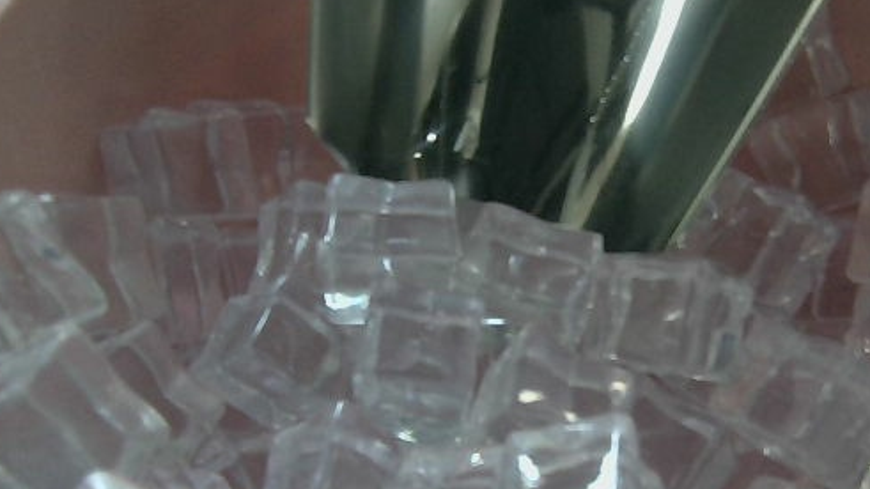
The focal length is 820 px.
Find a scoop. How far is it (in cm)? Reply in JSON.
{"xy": [559, 41], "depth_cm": 15.3}
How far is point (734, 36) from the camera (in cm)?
13.9
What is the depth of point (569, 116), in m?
0.157
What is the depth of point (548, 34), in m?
0.152
